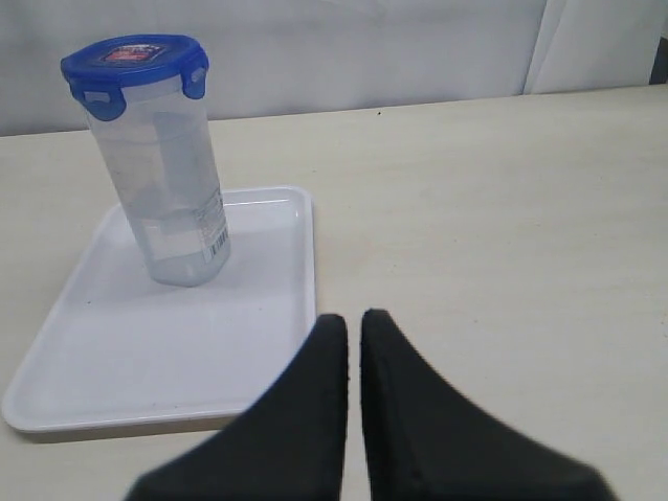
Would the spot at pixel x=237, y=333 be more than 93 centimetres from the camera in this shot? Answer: No.
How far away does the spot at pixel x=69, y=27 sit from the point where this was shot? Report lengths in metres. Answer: ~0.615 metres.
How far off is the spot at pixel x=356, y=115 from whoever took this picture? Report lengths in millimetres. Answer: ~691 millimetres.
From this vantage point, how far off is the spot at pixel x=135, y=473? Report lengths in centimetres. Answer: ~29.8 centimetres.
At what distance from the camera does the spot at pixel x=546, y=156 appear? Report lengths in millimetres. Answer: ~569 millimetres.
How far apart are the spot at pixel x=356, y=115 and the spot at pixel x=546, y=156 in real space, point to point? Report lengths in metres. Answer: ~0.249 metres.
